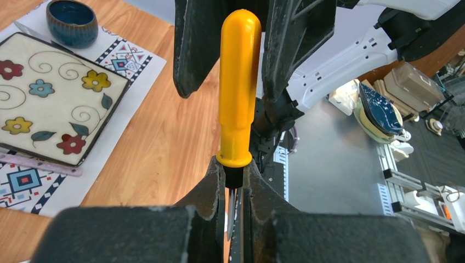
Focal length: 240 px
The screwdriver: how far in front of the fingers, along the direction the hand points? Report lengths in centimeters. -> 1.1 cm.
